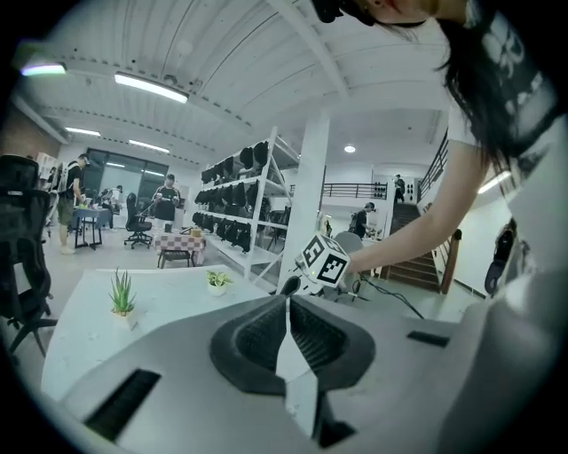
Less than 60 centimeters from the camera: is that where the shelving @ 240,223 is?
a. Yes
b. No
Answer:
b.
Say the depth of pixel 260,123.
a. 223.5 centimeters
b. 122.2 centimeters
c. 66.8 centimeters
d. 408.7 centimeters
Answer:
a.
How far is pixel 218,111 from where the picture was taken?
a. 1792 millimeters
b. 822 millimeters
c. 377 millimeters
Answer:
a.
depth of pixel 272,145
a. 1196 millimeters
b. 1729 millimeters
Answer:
a.
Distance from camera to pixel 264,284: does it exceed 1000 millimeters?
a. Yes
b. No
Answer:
a.
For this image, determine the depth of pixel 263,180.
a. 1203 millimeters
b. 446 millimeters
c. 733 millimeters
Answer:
a.
